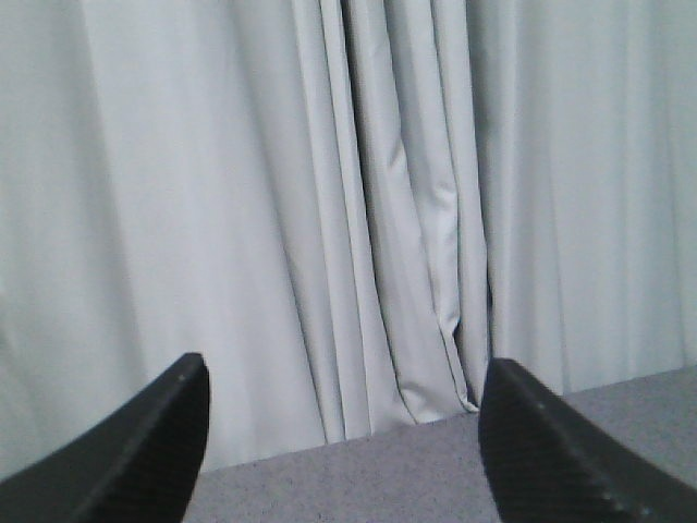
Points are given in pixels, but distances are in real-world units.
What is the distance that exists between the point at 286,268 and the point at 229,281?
0.232 ft

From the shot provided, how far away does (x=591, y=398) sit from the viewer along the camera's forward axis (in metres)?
0.721

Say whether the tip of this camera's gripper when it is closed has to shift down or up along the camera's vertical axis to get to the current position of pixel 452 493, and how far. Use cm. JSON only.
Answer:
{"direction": "down", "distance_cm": 23.3}

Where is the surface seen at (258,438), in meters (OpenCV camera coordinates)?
(-0.110, 0.242, 0.657)

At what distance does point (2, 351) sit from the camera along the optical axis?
0.555 metres

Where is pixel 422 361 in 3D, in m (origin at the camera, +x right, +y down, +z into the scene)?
(0.092, 0.153, 0.676)

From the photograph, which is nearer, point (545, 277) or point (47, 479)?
point (47, 479)

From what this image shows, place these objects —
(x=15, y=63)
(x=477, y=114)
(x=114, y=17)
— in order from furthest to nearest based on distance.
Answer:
(x=477, y=114)
(x=114, y=17)
(x=15, y=63)

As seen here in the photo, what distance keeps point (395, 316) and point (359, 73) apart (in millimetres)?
292

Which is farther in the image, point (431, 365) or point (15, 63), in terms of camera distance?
point (431, 365)

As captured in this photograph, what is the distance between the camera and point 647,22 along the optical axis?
26.06 inches

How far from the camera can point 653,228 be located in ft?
2.354

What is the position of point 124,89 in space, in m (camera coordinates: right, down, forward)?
(-0.238, -0.158, 0.573)

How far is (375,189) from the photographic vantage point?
0.618 metres

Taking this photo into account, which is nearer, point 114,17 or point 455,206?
point 114,17

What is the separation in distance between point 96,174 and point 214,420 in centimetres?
31.4

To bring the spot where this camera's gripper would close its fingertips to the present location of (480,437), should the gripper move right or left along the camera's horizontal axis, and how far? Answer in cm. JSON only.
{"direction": "right", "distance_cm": 2.9}

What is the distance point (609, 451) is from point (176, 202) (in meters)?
0.568

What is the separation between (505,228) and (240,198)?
0.324m

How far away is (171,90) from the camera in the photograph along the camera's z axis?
0.562 m

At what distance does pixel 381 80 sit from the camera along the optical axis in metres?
0.583

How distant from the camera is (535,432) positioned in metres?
0.090

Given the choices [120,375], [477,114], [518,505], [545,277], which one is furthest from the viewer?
[545,277]

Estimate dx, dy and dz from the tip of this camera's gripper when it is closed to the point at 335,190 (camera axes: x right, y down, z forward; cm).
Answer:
(-1.4, -8.8, 48.3)

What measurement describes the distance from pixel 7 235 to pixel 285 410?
356 millimetres

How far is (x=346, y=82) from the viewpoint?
0.576m

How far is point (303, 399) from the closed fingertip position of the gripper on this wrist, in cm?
57.1
